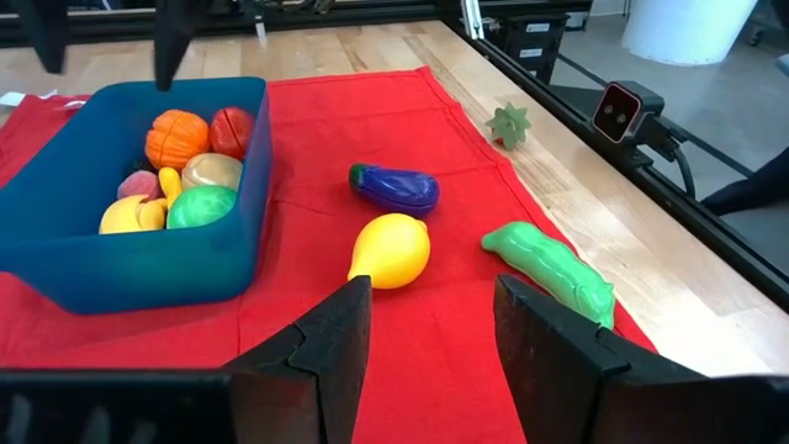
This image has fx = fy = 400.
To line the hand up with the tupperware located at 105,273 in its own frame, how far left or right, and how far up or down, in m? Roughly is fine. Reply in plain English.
Shift 0.16 metres left and 0.04 metres down.
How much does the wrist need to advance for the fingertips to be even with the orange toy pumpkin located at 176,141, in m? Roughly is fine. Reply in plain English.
0.21 metres from the fingertips.
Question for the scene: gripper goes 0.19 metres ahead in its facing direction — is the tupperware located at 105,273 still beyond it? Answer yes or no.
no
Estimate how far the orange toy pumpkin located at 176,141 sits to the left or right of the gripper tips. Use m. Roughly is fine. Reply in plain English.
Roughly 0.18 metres left.
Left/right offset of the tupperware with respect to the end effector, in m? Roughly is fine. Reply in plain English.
Roughly 0.16 metres left for the tupperware.
